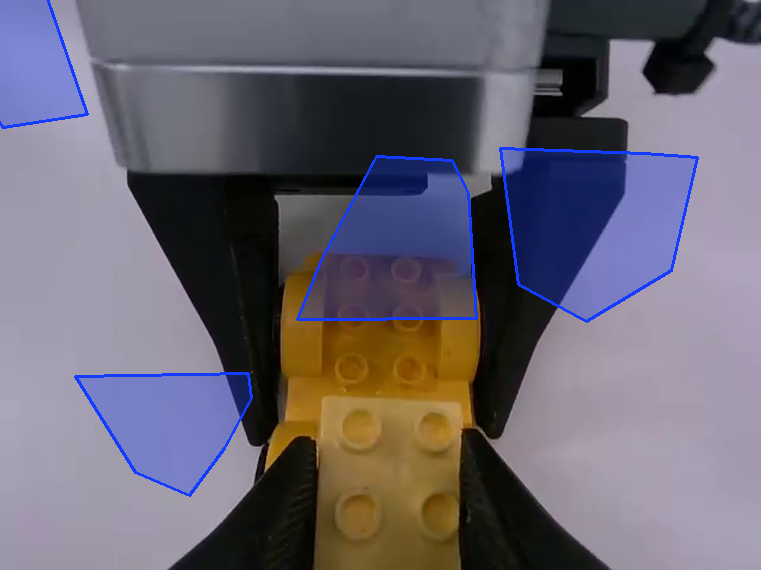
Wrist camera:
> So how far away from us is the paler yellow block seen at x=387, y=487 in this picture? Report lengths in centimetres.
8.9
